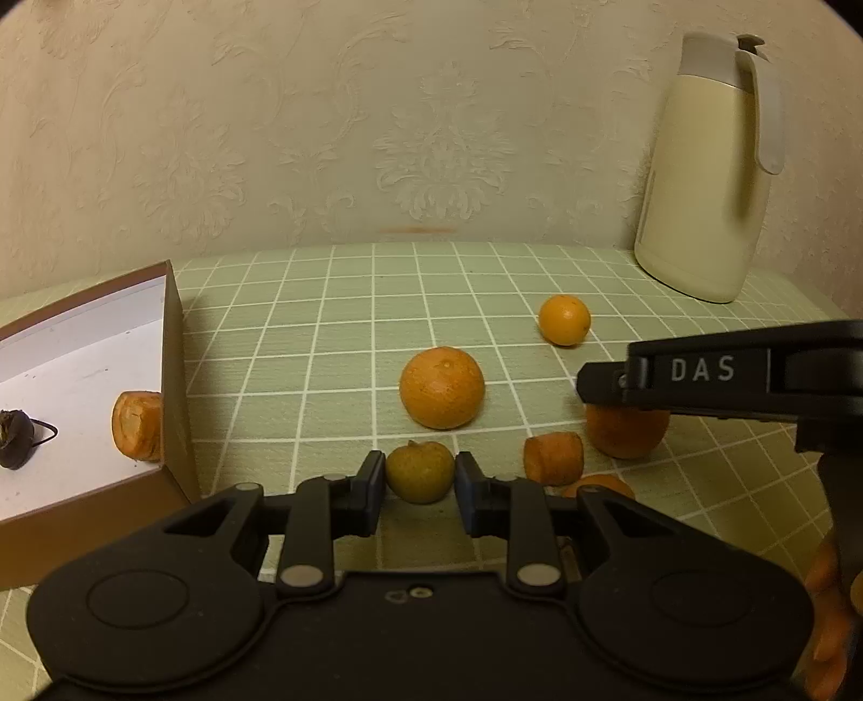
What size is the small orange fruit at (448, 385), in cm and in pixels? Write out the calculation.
True size: about 3.9 cm
Endpoints: (402, 401), (482, 374)
Size in pixels = sqrt((482 - 402)^2 + (401 - 374)^2) = 84 px
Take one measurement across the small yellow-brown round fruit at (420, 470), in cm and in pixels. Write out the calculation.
True size: about 2.3 cm
Endpoints: (420, 442), (420, 503)
Size in pixels = 503 - 442 = 61 px
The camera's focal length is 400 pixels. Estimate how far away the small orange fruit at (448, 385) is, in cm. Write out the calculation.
Distance from the camera = focal length * true size / size in pixels = 400 * 3.9 / 84 = 18.6 cm
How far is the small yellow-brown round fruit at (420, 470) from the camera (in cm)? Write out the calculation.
Distance from the camera = focal length * true size / size in pixels = 400 * 2.3 / 61 = 15.1 cm
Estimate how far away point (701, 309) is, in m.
0.30
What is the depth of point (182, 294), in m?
0.30
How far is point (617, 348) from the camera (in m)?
0.25
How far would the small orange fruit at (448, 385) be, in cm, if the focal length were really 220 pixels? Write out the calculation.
Distance from the camera = focal length * true size / size in pixels = 220 * 3.9 / 84 = 10.2 cm
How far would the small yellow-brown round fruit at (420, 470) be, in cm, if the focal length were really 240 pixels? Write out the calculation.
Distance from the camera = focal length * true size / size in pixels = 240 * 2.3 / 61 = 9.0 cm
